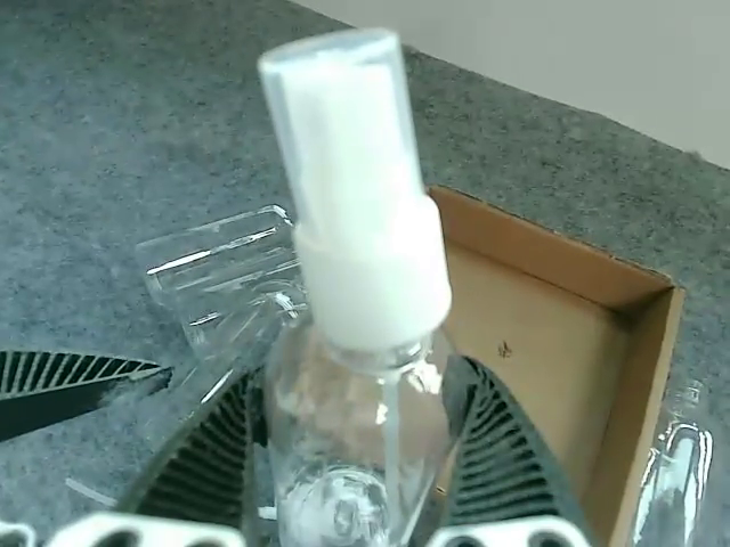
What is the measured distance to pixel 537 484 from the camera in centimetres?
8.4

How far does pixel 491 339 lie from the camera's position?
0.297 meters

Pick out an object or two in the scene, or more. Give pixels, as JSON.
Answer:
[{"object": "clear bottle", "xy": [356, 423]}]

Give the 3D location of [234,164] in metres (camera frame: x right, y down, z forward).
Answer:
(-0.101, -0.078, 0.365)

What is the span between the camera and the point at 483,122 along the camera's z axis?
398mm

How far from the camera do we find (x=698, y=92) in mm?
354

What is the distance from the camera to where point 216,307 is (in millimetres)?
303

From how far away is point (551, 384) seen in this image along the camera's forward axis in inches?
11.14

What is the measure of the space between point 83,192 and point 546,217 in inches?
12.29

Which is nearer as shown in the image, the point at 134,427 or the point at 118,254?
the point at 134,427

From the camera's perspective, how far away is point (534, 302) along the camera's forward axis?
1.017 feet

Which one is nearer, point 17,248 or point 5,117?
point 17,248

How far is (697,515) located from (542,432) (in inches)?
3.18

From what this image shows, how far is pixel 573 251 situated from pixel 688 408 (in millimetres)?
104

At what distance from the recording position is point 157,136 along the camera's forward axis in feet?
1.237

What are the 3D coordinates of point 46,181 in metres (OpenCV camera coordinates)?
(-0.225, -0.063, 0.350)

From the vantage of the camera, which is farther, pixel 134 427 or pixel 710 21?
pixel 710 21

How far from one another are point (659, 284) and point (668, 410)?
68 mm
